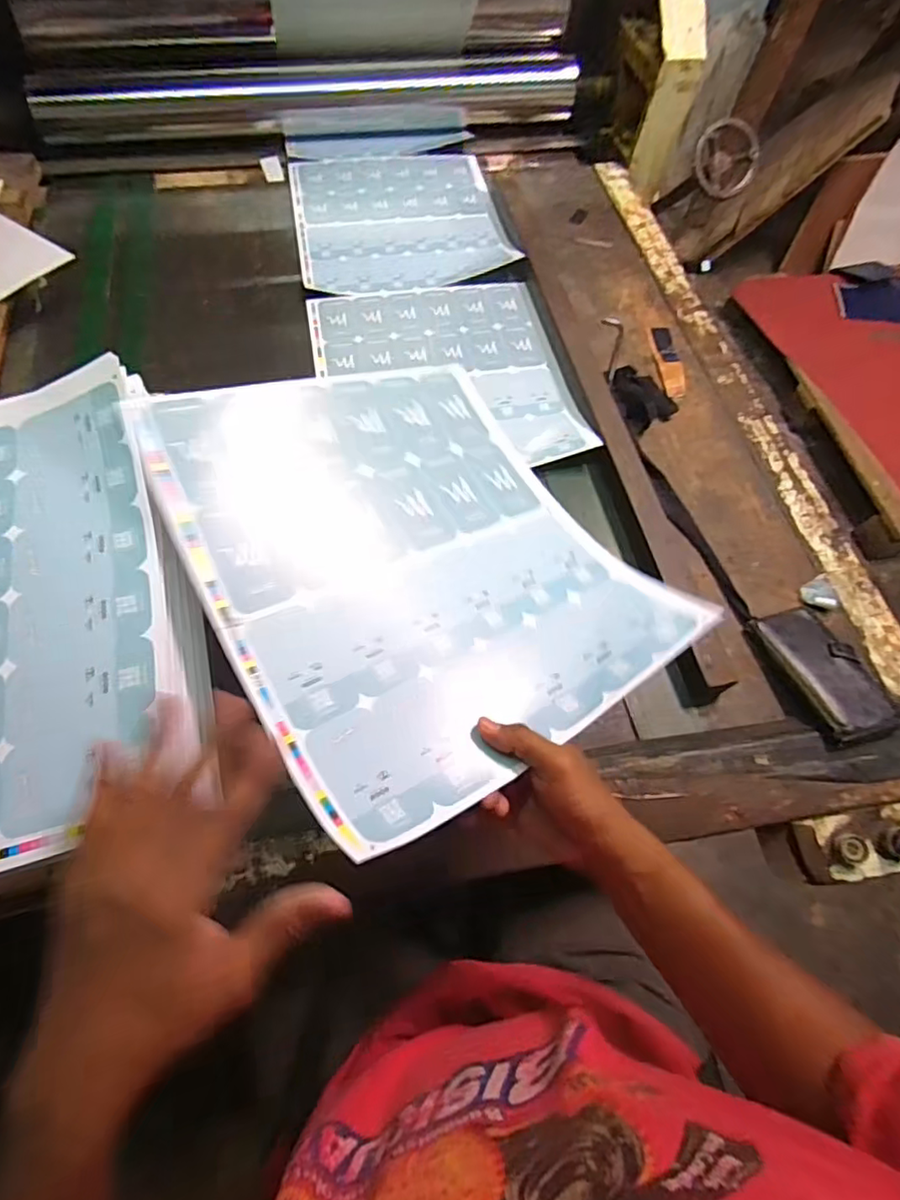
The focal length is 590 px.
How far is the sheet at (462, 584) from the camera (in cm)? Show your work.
Opposite edges: (147, 394), (424, 835)
Actual size ≈ 43.9 cm
Apparent size = √((424 − 147)² + (835 − 394)²) = 521 px
Distance = focal length × actual size ÷ apparent size = 590 × 43.9 ÷ 521 = 49.7 cm
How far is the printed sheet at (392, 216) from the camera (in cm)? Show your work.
Opposite edges: (300, 272), (523, 254)
Actual size ≈ 39.6 cm
Apparent size = √((523 − 300)² + (272 − 254)²) = 224 px
Distance = focal length × actual size ÷ apparent size = 590 × 39.6 ÷ 224 = 104.3 cm
